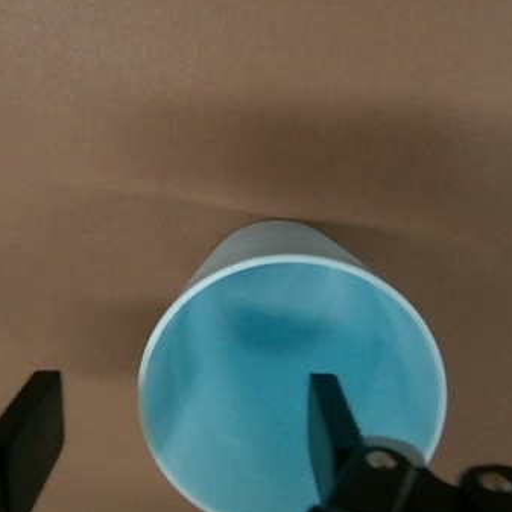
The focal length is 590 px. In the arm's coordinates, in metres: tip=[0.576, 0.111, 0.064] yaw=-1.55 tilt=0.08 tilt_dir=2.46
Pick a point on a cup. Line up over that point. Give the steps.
Cup: at (256, 414)
Where the gripper would land: (183, 420)
Error right in the picture ≈ 0.021 m
Error up in the picture ≈ -0.013 m
Picture right, in the arm's axes = (cos(yaw), sin(yaw)) = (cos(-1.55), sin(-1.55)) = (0.021, -1.000)
Picture up, in the arm's axes = (-sin(yaw), cos(yaw)) = (1.000, 0.021)
Move = error right × picture right + error up × picture up = 0.021 × (0.021, -1.000) + (-0.013) × (1.000, 0.021) = (-0.013, -0.021) m
Target = tip + move = (0.576, 0.111) + (-0.013, -0.021) = (0.563, 0.090) m
Distance to move = √((-0.013)² + (-0.021)²) = 0.025 m
Already lined up (within 0.02 m)? 0.025 ≥ 0.02, so no
